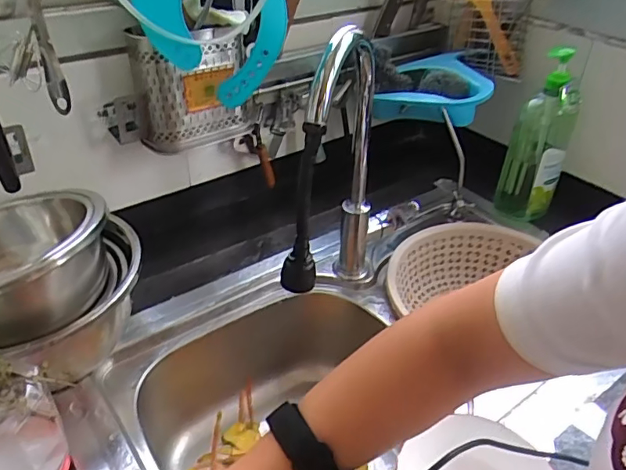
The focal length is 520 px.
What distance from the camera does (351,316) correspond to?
82.8 cm

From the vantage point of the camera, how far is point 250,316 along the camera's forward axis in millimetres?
798

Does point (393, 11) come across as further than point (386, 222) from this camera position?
Yes

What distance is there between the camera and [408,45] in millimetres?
1061

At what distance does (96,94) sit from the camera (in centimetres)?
75.5

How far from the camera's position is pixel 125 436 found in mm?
583

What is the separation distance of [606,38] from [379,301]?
617mm

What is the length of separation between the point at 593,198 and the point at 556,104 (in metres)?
0.227

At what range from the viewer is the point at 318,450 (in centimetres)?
34.9

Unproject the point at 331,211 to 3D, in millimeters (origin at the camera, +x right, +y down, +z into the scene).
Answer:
(34, -43, 976)

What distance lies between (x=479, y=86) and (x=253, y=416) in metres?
0.667

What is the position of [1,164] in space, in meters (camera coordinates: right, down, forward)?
(-0.337, -0.076, 0.567)

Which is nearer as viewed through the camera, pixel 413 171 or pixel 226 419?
pixel 226 419

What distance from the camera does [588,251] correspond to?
0.292m

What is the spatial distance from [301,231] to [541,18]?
73.2cm

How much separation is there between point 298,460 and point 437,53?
3.089ft

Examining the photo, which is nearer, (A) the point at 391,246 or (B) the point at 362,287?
(B) the point at 362,287

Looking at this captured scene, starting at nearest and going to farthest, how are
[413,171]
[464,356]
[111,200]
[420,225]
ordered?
[464,356] → [111,200] → [420,225] → [413,171]

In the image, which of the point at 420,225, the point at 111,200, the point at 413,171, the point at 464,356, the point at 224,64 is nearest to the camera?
the point at 464,356

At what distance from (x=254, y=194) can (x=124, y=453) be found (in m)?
0.544

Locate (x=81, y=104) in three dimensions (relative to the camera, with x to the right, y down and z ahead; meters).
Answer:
(-0.335, -0.189, 0.759)

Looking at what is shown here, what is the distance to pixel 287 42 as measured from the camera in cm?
88.8

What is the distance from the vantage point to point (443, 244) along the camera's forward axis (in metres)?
0.948
